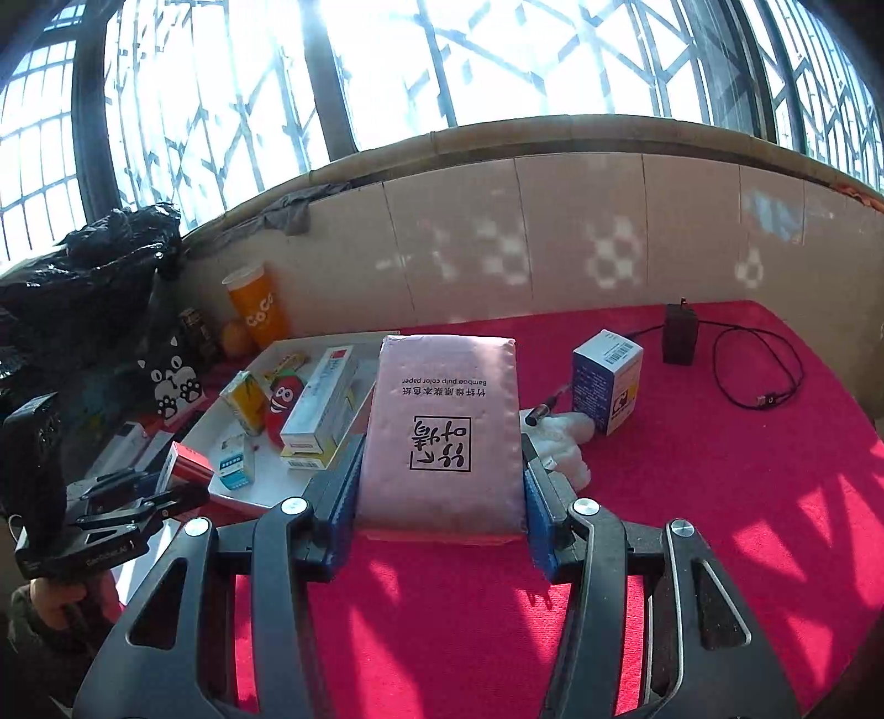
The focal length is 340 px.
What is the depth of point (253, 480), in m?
0.34
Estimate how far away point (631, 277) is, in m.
0.47
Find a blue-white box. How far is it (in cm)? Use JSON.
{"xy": [608, 382], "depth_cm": 26.6}
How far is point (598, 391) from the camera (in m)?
0.28
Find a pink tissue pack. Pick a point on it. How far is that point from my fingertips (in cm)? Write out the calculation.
Where the fingertips would meet: pixel (440, 455), depth: about 12.9 cm
Pink tissue pack: pixel (442, 432), depth: about 10.3 cm
Ahead = object depth - fingertip depth = 10.3 - 12.9 = -2.6 cm
Right of the fingertips: about 0.0 cm
Down from the fingertips: about -1.5 cm
Distance = sqrt(ahead^2 + right^2 + down^2) = sqrt((-2.6)^2 + 0.0^2 + (-1.5)^2) = 3.0 cm
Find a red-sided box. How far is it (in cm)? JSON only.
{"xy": [185, 468], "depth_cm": 18.0}
